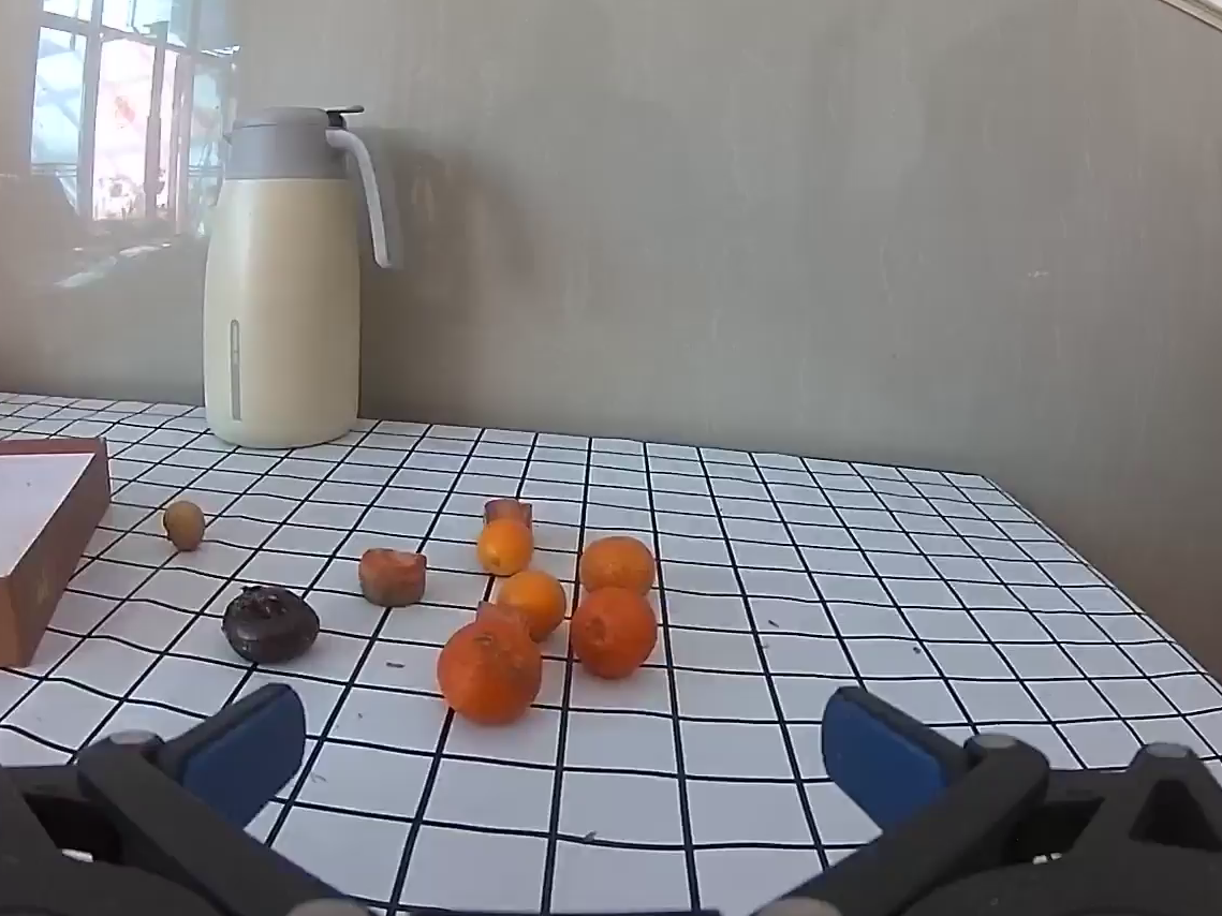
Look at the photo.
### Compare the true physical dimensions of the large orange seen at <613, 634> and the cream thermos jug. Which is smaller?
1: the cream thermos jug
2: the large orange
2

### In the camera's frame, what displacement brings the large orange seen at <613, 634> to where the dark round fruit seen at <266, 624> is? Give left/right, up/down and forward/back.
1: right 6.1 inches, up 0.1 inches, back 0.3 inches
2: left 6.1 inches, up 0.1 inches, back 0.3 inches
2

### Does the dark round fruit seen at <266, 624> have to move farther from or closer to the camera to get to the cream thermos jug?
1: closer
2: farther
2

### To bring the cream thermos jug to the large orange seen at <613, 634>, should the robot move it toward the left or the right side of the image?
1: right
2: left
1

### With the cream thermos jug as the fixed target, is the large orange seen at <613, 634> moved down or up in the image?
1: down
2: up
2

